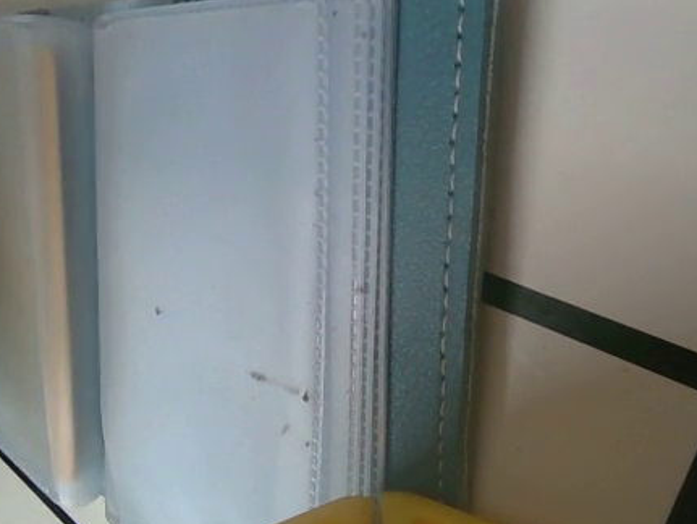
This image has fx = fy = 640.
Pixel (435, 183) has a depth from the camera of 8 centimeters.
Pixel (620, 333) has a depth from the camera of 7 centimeters.
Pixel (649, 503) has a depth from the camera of 7 centimeters.
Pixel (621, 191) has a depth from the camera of 7 centimeters.
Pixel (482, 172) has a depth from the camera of 8 centimeters.
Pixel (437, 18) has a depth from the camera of 7 centimeters.
